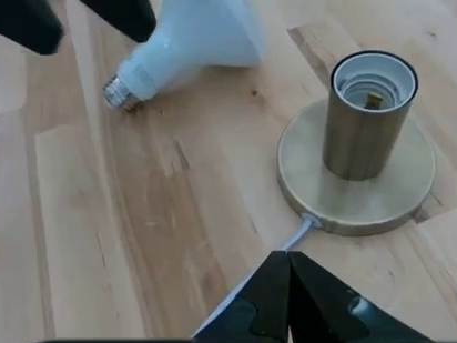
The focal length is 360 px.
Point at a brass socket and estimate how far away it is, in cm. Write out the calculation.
Position in the image: (375, 78)
Endpoints: (336, 173), (386, 52)
Apparent size = sqrt((386 - 336)**2 + (173 - 52)**2) = 131 px
Real size ~ 7.0 cm
Distance = focal length * real size / apparent size = 360 * 7.0 / 131 = 19.2 cm
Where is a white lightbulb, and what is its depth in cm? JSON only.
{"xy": [206, 33], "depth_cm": 23.7}
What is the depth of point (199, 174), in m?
0.243
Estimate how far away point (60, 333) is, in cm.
20.2
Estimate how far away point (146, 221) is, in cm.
23.0
